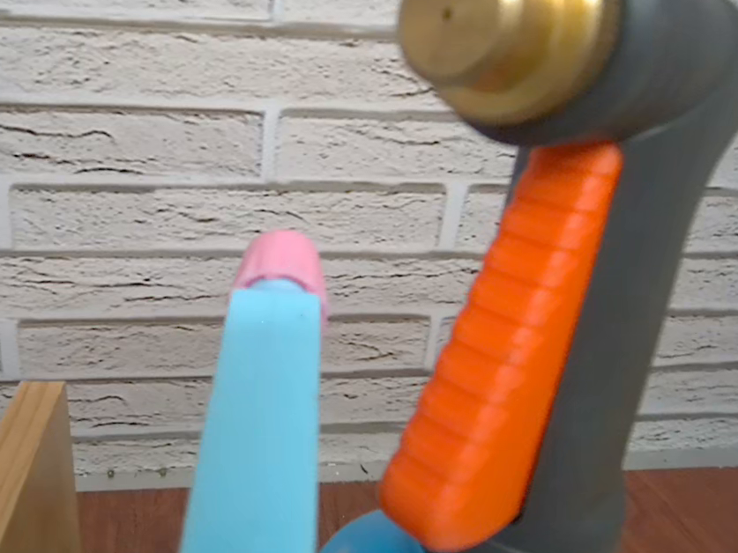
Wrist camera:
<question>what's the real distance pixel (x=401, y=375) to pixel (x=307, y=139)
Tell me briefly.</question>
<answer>As the crow flies, pixel (x=401, y=375) to pixel (x=307, y=139) is 195mm.</answer>
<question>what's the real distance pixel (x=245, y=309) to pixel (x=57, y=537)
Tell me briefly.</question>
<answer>As the crow flies, pixel (x=245, y=309) to pixel (x=57, y=537) is 93mm.</answer>
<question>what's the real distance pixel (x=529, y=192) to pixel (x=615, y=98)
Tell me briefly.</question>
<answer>As the crow flies, pixel (x=529, y=192) to pixel (x=615, y=98) is 20mm.</answer>
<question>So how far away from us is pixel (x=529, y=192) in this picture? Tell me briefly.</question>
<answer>Looking through the camera, pixel (x=529, y=192) is about 107mm away.</answer>
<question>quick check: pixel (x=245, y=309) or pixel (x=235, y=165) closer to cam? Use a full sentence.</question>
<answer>The nearer to the camera, of pixel (x=245, y=309) and pixel (x=235, y=165), is pixel (x=245, y=309).</answer>
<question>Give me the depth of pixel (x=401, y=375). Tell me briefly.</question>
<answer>Measured from the camera, pixel (x=401, y=375) is 483mm away.</answer>
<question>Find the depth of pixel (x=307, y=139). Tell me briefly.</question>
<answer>Judging by eye, pixel (x=307, y=139) is 383mm from the camera.</answer>
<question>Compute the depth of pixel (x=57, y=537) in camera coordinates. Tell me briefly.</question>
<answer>The camera depth at pixel (x=57, y=537) is 142mm.</answer>
